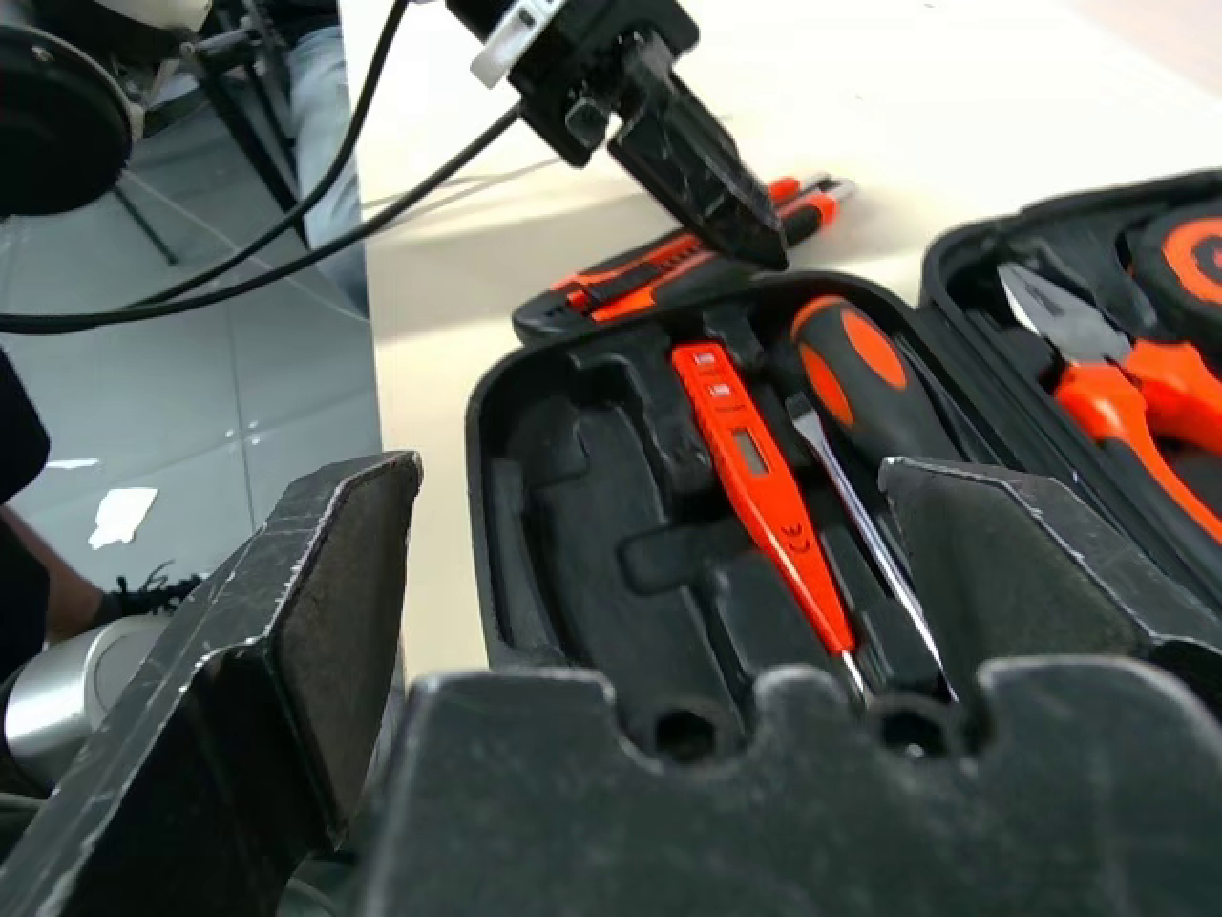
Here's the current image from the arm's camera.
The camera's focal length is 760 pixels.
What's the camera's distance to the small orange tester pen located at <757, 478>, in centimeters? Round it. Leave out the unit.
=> 21
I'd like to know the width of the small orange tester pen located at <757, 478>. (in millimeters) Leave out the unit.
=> 16
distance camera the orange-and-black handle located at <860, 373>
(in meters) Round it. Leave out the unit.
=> 0.22
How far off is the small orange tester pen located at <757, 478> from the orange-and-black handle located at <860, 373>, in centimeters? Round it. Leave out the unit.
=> 4
